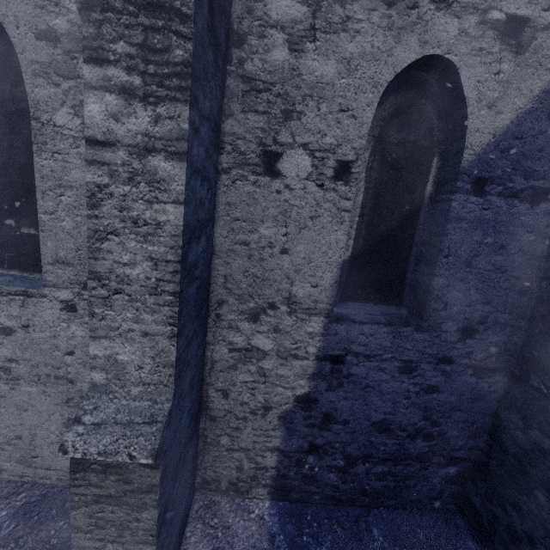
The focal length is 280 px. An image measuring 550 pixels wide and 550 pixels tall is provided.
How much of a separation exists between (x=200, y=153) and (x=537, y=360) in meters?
4.04

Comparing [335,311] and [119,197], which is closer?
[119,197]

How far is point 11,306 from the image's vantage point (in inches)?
119

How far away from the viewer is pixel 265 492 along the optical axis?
3.69 metres

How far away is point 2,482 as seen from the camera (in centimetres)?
352

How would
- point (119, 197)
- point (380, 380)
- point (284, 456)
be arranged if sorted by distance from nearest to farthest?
point (119, 197), point (380, 380), point (284, 456)

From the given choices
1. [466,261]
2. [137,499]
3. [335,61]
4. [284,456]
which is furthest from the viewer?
[284,456]

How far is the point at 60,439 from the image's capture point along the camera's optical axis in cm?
344

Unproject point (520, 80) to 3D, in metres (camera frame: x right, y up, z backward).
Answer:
(2.36, 1.87, -2.64)

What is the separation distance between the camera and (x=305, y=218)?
289 cm

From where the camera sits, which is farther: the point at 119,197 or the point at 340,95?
the point at 340,95

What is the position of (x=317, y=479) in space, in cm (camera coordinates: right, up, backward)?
(57, -272, -366)

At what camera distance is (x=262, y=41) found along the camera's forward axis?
2523 millimetres

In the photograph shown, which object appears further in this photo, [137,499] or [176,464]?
[176,464]

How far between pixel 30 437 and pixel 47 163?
130 inches

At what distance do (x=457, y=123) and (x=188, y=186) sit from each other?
284 cm

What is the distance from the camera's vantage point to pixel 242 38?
251cm

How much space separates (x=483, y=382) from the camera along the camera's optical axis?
3383 mm

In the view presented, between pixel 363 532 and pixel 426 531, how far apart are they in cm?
75

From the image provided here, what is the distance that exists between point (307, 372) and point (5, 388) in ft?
11.8

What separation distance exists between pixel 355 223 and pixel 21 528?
5.13 m

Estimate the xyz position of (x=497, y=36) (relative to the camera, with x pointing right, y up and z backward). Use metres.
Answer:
(2.06, 2.22, -2.55)

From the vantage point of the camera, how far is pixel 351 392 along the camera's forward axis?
337 cm
